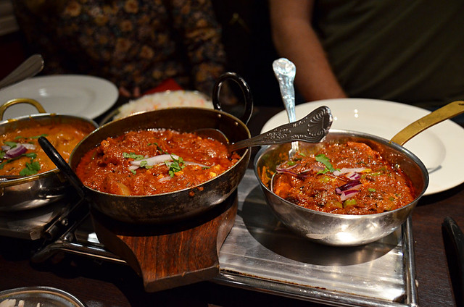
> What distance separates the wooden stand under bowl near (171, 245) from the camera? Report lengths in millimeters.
432 millimeters.
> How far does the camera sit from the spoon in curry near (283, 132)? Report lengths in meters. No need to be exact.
0.46 meters.
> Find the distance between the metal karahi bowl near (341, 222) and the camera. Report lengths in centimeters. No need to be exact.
41 centimeters.
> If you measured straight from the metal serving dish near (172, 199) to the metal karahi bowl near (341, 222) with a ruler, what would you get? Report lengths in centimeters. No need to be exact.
15 centimeters.
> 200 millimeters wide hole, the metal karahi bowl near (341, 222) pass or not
Yes.
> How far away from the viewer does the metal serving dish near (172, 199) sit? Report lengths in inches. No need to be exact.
17 inches.
